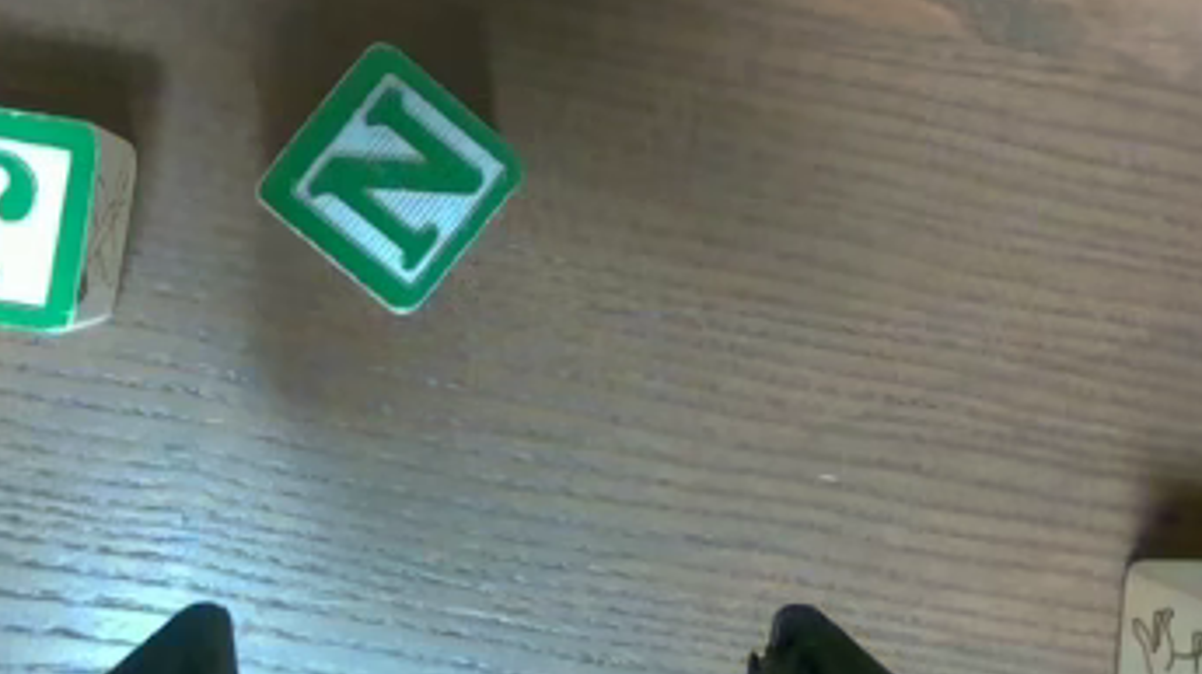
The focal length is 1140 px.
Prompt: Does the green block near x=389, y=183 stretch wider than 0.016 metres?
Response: yes

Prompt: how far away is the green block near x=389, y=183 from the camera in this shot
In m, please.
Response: around 0.164 metres

